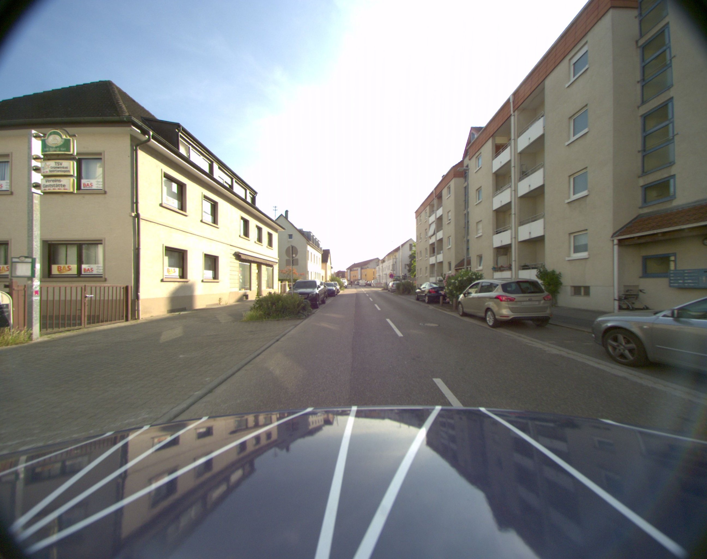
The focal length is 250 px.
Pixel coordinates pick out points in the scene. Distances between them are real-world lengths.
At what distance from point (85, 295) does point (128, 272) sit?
5.91ft

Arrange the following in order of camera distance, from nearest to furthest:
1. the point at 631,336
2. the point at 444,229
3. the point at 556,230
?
the point at 631,336 → the point at 556,230 → the point at 444,229

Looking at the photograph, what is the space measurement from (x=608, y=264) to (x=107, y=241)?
757 inches

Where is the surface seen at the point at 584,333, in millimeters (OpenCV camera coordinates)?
(6926, 1530, 7479)

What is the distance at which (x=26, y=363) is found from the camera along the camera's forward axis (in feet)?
16.4

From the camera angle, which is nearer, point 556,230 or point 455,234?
point 556,230

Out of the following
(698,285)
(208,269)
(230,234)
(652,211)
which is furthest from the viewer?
(230,234)

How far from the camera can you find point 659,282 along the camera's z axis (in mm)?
9196

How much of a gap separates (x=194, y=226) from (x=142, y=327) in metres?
5.85

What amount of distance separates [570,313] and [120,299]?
1872 centimetres

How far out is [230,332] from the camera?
8.04 metres

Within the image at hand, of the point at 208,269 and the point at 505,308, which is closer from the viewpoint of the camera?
the point at 505,308

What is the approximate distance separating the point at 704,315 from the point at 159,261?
14.7 m

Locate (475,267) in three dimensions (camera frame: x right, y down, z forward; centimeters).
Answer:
(1029, -127, 2124)

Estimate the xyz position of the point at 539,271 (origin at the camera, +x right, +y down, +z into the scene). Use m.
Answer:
(11.44, -0.69, 15.33)

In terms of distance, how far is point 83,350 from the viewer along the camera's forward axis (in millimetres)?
5948

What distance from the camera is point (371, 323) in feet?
32.2

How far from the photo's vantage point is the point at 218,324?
9322 mm

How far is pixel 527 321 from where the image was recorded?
721 cm

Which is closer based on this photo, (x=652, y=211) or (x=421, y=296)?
(x=652, y=211)

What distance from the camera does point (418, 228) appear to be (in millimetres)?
40775

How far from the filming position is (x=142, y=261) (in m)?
9.55

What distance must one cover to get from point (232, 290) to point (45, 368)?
38.2ft
